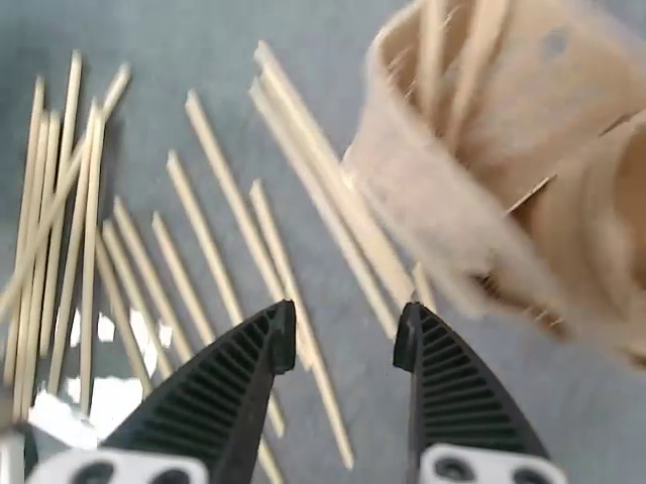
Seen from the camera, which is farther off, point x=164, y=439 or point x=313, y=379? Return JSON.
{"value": "point x=313, y=379"}
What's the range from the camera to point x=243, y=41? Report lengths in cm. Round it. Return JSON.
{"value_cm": 30}
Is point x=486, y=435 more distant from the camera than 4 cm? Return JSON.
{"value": true}
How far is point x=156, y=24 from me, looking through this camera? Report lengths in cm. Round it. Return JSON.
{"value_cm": 30}
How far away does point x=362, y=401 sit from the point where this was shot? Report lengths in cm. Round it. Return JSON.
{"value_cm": 29}
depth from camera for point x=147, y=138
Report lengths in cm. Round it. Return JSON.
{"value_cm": 30}
